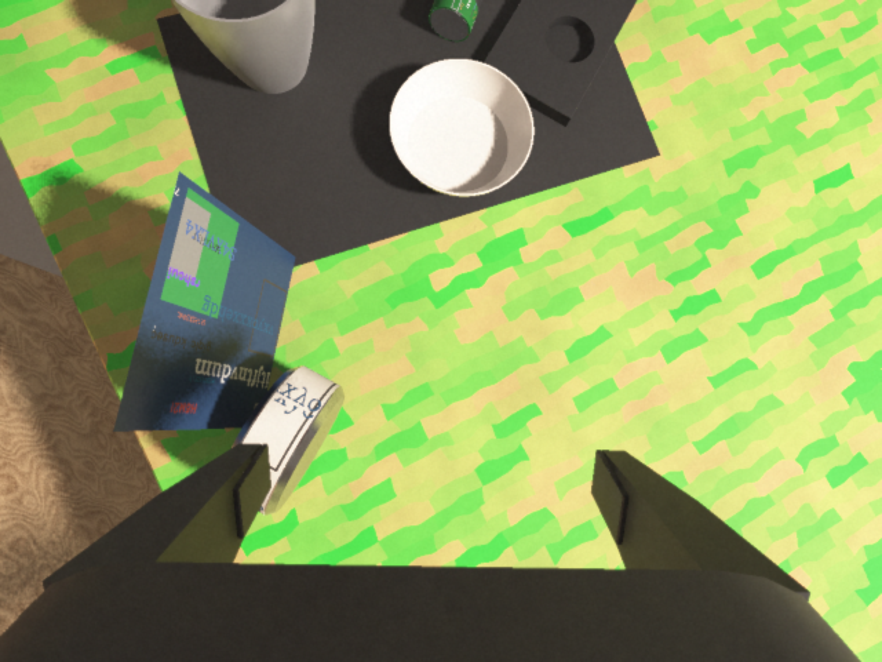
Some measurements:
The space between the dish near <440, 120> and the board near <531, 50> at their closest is 14 mm.
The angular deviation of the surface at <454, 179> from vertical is 90°.
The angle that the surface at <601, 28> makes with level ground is 0°.
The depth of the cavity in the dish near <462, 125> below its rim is 25 mm.
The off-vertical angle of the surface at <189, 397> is 13°.
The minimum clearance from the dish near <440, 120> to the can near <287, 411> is 146 mm.
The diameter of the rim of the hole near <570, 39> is 39 mm.
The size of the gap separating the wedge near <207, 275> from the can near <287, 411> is 9 mm.
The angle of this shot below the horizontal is 81°.
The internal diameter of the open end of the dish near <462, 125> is 100 mm.
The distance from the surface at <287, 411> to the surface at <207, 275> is 84 mm.
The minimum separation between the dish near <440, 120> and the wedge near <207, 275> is 100 mm.
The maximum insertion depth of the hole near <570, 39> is 10 mm.
